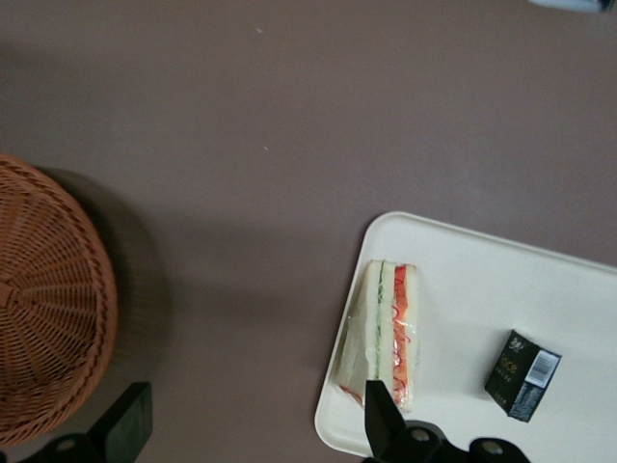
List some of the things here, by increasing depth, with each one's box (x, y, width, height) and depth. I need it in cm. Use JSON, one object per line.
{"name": "wrapped sandwich", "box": [337, 260, 80, 151], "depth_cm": 33.6}
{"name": "small black box", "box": [485, 330, 76, 92], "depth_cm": 35.9}
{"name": "brown wicker basket", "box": [0, 154, 118, 293], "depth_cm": 39.5}
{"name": "white tray", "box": [315, 212, 302, 251], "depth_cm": 39.9}

